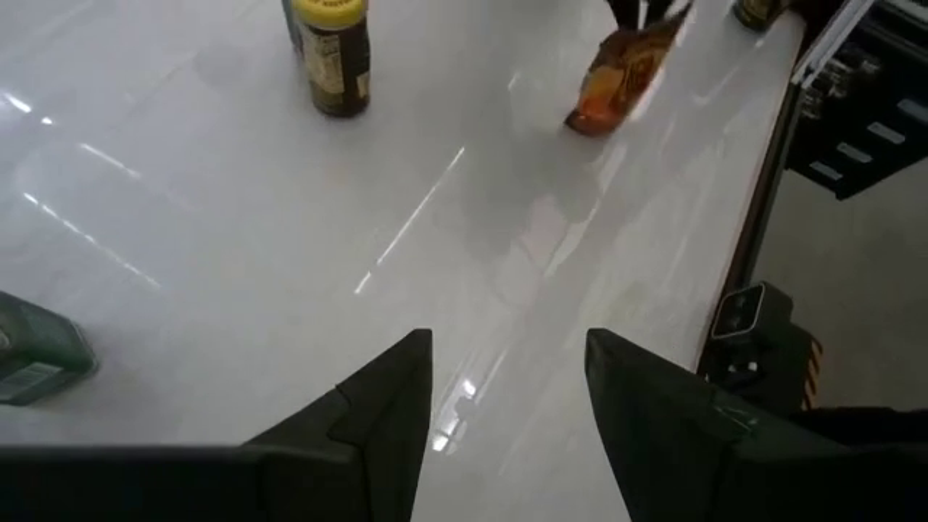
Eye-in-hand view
1. Should a gripper that must stay clear of the yellow-lidded jar at pixel <329, 73> avoid moving right from the orange-brown taco seasoning packet at pixel <632, 50>, as seen by the camera?
no
2. To carry something from the yellow-lidded jar at pixel <329, 73> over to the green-lidded jar at pixel <47, 355>, which direction in the camera image does the arm travel, left or right?
left
3. If the photo were a map with north at the top, would the green-lidded jar at pixel <47, 355> be south of the yellow-lidded jar at pixel <329, 73>?
yes
4. Which edge of the image, left or right, should be trimmed inward to remove the green-lidded jar at pixel <47, 355> while keeping the orange-brown taco seasoning packet at pixel <632, 50>?
left
